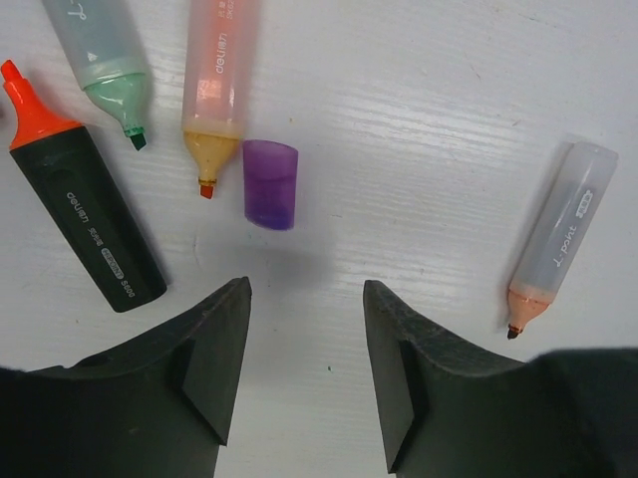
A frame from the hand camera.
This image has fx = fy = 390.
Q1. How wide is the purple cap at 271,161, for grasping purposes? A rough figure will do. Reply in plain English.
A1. Approximately 20 millimeters.

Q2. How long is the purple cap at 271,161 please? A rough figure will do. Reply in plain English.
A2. I'd guess 35 millimeters.

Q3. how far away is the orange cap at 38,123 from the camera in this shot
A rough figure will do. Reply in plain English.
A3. About 137 millimeters from the camera.

